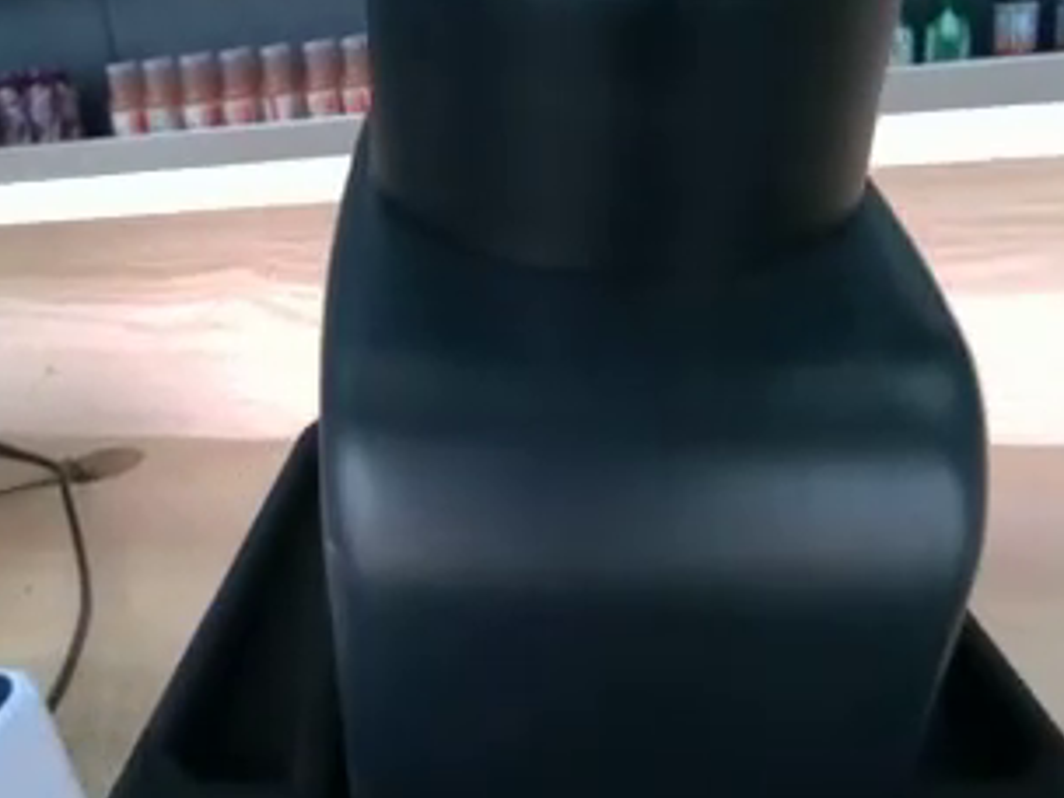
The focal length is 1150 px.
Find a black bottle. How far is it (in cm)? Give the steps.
Position in the image: (652, 414)
Opposite edges: (323, 451), (981, 451)
Apparent size = 981 − 323 = 658 px
Actual size ≈ 3.6 cm
Depth = focal length × actual size / apparent size = 1150 × 3.6 / 658 = 6.3 cm
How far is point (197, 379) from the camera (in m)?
0.677
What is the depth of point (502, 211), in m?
0.066
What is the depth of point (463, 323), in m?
0.064
